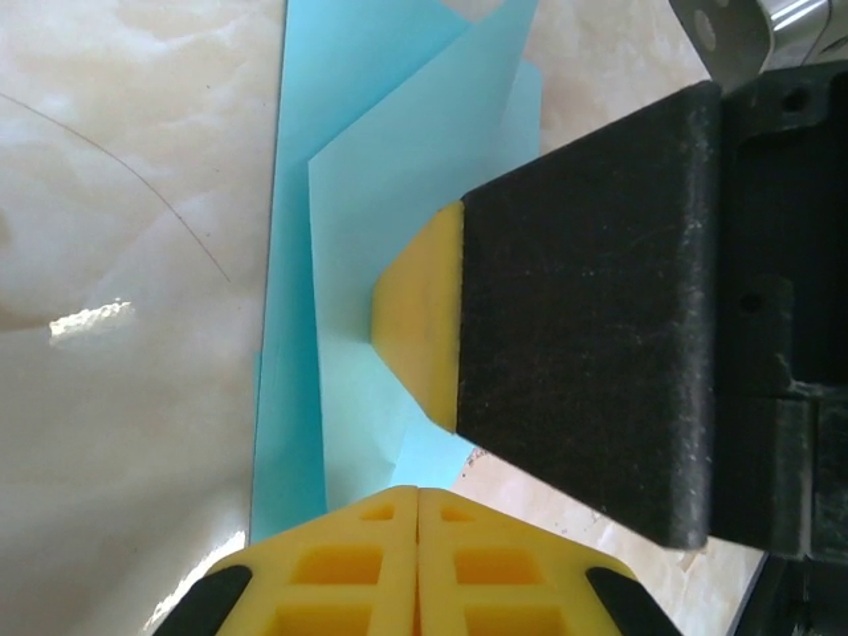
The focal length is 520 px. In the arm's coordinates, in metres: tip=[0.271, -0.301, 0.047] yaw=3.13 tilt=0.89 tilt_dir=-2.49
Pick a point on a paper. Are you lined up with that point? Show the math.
Paper: pixel (411, 106)
Going straight down, the gripper lands at: (318, 478)
Error right in the image ~ 0.025 m
Error up in the image ~ 0.093 m
Image right, in the arm's axes = (cos(yaw), sin(yaw)) = (cos(3.13), sin(3.13)) = (-1.000, 0.012)
Image up, in the arm's axes = (-sin(yaw), cos(yaw)) = (-0.012, -1.000)
Move = error right * image right + error up * image up = 0.025 * (-1.000, 0.012) + 0.093 * (-0.012, -1.000) = (-0.026, -0.093) m
Goal = tip + move = (0.271, -0.301) + (-0.026, -0.093) = (0.245, -0.394) m
Length of the move = sqrt((-0.026)**2 + (-0.093)**2) = 0.097 m
Lined up (within 0.02 m)? 0.097 >= 0.02, so no
